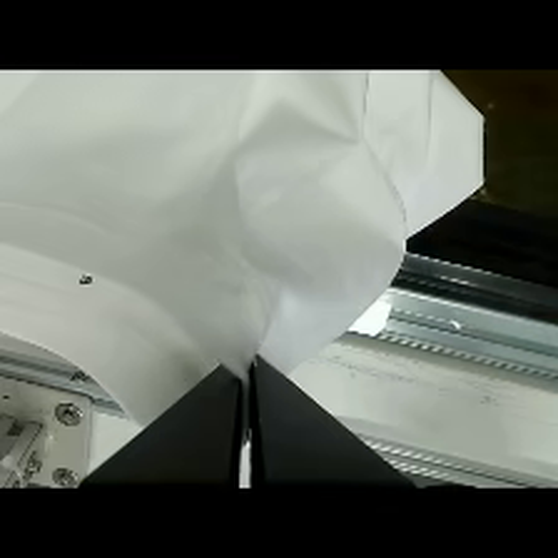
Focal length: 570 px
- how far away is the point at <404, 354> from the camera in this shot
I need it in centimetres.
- 38cm, roughly.
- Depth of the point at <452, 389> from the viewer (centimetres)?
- Roughly 39cm.
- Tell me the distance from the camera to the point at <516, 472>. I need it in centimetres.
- Close to 41cm.
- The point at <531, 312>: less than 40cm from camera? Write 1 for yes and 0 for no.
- 1
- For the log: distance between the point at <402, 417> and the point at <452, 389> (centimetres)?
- My estimate is 4cm.
